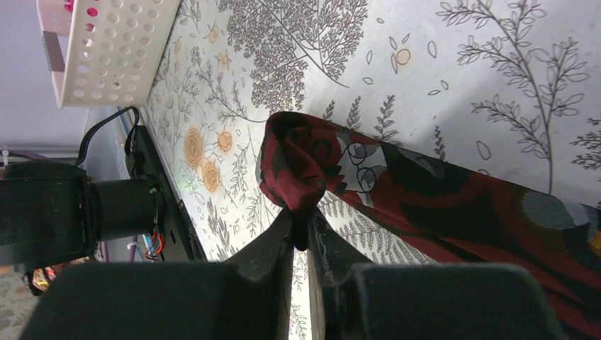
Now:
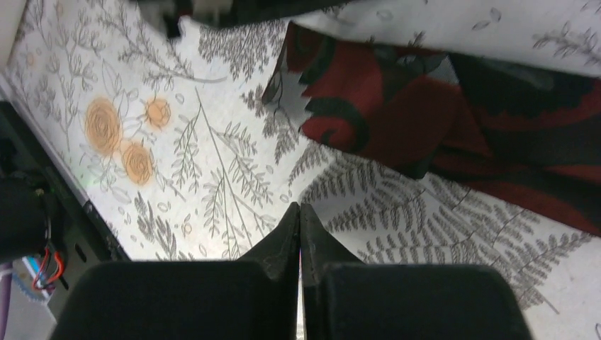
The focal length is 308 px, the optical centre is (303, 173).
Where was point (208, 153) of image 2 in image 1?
[252, 174]
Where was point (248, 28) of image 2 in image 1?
[281, 86]
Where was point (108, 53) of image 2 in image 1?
[200, 97]
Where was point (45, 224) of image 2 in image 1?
[154, 213]
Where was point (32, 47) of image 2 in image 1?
[160, 91]
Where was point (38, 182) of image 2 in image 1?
[154, 183]
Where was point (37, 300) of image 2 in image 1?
hidden
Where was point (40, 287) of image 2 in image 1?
[150, 258]
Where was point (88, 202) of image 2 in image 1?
[181, 200]
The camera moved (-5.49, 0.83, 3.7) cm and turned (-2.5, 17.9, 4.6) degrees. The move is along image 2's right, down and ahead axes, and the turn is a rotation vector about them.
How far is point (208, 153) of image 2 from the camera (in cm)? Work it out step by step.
In image 1: (252, 174)
Lens distortion: small
With the camera's turn undone = (252, 174) rotated by (2.5, -17.9, -4.6) degrees = (144, 169)
Shift in x = 144 − 208 = -64 px
Pixels from centre = 144 − 303 = -159 px
Depth = (focal length × move right − pixels from centre × move ahead) / shift = (308 × (-5.49) − (-159) × 3.7) / (-64) = (-1690.92 − (-588.3)) / (-64) = -1102.62 / (-64) = 17.2 cm
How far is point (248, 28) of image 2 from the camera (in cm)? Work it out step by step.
In image 1: (281, 86)
Lens distortion: small
With the camera's turn undone = (281, 86) rotated by (2.5, -17.9, -4.6) degrees = (169, 70)
Shift in x = 169 − 248 = -79 px
Pixels from centre = 169 − 303 = -134 px
Depth = (focal length × move right − pixels from centre × move ahead) / shift = (308 × (-5.49) − (-134) × 3.7) / (-79) = (-1690.92 − (-495.8)) / (-79) = -1195.12 / (-79) = 15.1 cm
